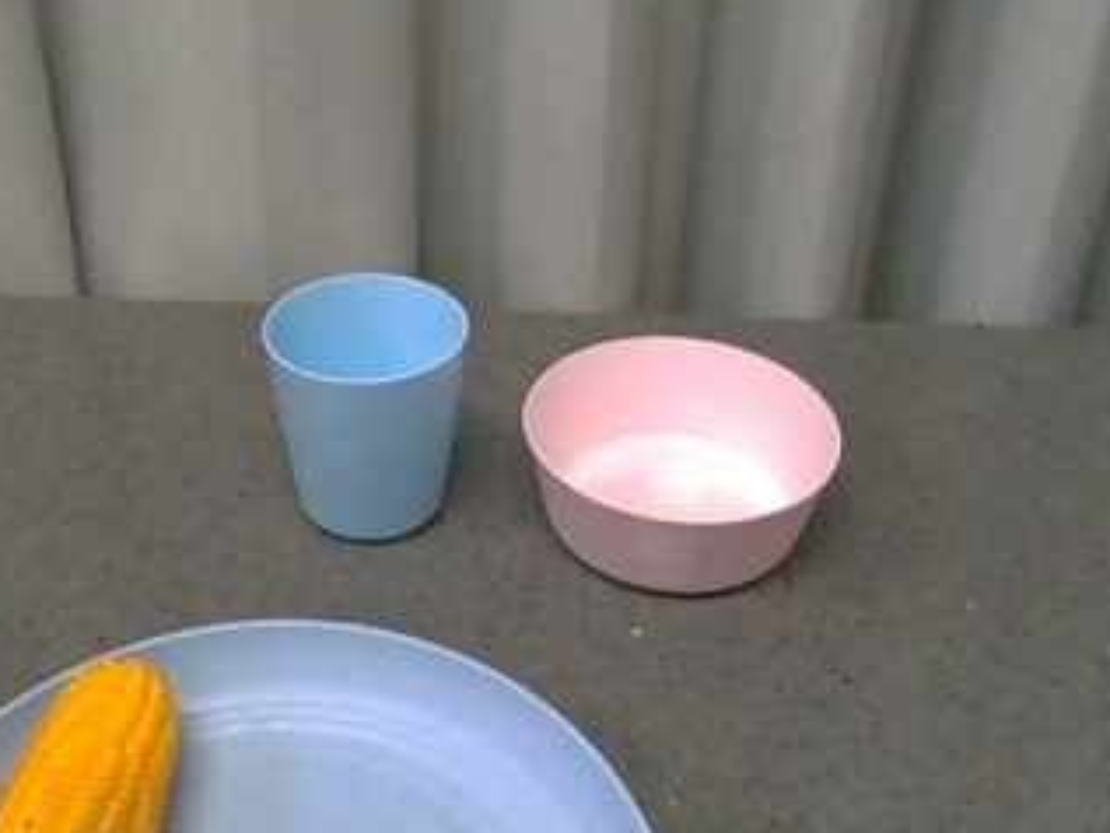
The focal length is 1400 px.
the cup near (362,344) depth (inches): 22.1
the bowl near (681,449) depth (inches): 22.8
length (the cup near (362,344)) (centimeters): 10.5
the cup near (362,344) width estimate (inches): 2.6
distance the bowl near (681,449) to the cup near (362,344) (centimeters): 14.0
